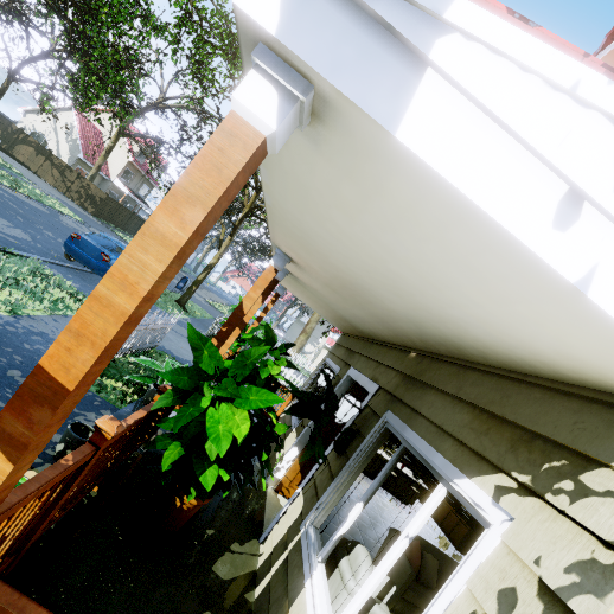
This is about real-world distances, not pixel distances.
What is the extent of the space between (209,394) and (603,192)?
2.47 meters

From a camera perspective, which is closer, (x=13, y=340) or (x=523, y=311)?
(x=523, y=311)

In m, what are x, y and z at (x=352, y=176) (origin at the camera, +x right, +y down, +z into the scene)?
(0.18, -0.50, 1.51)

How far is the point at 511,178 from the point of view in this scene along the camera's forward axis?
3.71 ft

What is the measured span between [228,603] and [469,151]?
3666 mm

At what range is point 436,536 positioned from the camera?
9861 mm

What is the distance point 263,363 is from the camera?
5764 mm

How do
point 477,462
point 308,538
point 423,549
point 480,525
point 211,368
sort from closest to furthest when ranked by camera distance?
point 480,525 < point 477,462 < point 211,368 < point 308,538 < point 423,549

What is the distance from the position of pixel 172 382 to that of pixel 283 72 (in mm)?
2213

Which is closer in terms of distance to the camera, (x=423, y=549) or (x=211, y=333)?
(x=423, y=549)

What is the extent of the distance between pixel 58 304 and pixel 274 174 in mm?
8120

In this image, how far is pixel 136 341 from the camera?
8.19m

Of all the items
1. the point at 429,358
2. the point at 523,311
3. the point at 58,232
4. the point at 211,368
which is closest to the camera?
the point at 523,311

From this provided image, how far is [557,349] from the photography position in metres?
1.60

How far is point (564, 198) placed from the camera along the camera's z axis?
1.14 metres

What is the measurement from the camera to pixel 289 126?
1.27 meters

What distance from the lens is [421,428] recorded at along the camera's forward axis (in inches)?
111

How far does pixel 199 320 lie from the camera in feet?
65.3

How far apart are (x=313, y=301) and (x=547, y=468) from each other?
563cm

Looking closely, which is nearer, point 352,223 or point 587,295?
point 587,295

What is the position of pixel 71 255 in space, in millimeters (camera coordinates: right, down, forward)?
(-7475, -1595, 12230)

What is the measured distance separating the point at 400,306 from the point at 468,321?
79 cm

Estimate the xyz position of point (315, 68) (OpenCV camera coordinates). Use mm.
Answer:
(24, -657, 1106)
